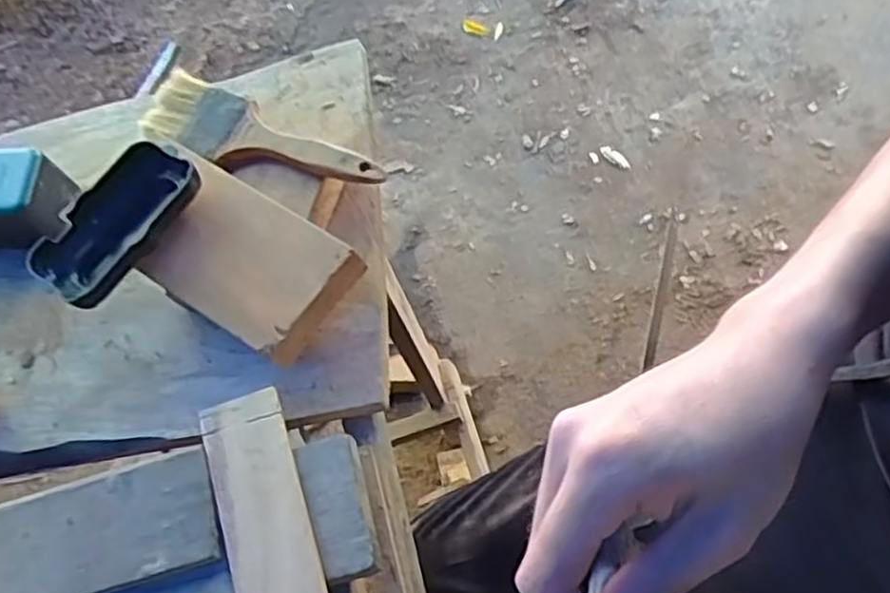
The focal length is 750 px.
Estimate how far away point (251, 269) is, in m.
0.454
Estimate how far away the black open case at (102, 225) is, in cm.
45.7
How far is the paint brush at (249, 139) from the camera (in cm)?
51.3
